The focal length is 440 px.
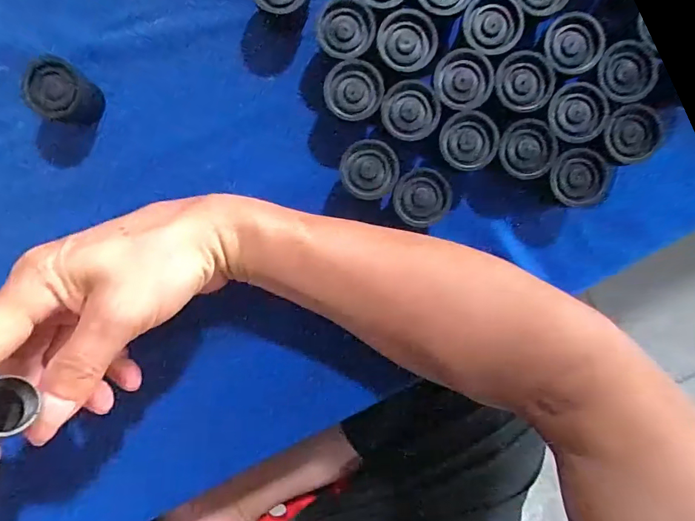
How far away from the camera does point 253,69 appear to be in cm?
29.3

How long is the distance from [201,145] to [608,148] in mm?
259

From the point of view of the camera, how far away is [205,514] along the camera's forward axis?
0.472m

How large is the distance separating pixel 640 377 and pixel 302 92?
25.6 cm

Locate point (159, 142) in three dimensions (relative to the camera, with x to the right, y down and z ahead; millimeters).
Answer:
(-128, -80, 300)

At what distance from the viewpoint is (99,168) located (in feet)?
0.975

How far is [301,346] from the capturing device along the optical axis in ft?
1.035

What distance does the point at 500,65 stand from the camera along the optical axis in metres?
0.262

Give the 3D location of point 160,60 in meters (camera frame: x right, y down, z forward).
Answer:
(-0.125, -0.133, 0.294)

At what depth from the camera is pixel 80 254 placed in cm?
20.8

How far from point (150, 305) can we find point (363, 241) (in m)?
0.114

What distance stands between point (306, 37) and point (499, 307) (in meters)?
0.209

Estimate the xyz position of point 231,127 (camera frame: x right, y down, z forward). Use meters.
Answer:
(-0.079, -0.090, 0.299)

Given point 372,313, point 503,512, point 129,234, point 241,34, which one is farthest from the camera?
point 503,512

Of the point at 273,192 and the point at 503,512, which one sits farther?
the point at 503,512

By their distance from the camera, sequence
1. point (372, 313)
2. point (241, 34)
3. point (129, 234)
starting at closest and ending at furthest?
point (129, 234) < point (372, 313) < point (241, 34)

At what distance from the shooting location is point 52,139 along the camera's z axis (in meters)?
0.296

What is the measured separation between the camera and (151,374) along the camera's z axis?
0.305 metres

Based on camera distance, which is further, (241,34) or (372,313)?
(241,34)

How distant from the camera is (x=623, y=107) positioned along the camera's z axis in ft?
0.851

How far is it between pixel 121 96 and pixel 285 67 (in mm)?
111

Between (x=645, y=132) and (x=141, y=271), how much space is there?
290 millimetres

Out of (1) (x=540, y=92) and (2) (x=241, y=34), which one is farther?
(2) (x=241, y=34)
